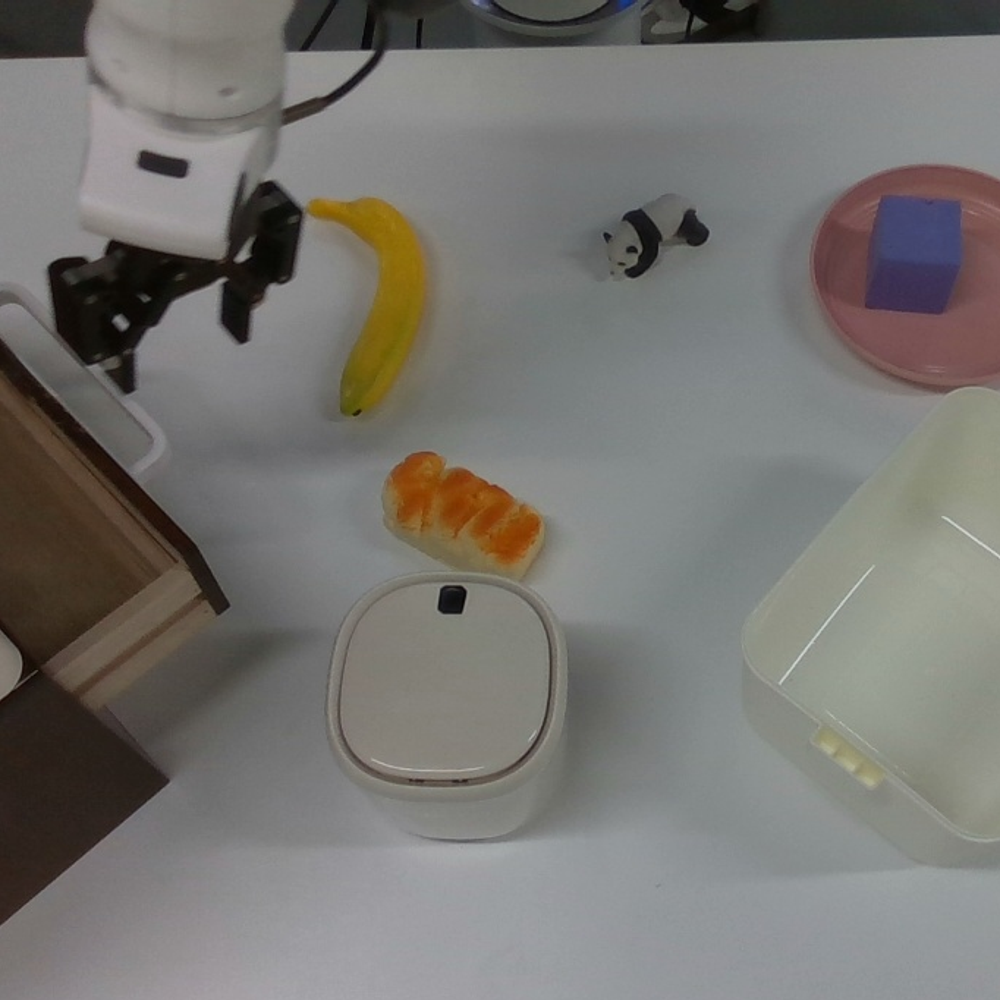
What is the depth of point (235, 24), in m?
0.55
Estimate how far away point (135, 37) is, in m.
0.55
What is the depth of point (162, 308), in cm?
70.7
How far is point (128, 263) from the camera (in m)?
0.67
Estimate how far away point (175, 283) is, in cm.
69.5
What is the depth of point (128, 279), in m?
0.68
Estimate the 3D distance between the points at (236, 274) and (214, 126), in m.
0.15
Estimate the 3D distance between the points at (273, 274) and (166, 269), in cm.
8.6
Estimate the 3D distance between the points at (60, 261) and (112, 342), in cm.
6.1
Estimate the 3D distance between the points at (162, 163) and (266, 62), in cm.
6.5
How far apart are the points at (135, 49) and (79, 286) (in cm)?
14.8
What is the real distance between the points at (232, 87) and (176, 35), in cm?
3.7
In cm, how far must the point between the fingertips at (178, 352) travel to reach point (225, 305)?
4.0
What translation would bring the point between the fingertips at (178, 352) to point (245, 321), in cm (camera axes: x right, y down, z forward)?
3.8, -1.9, 0.6
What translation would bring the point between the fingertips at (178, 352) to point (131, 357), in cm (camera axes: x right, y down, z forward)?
-0.9, 0.9, -4.8
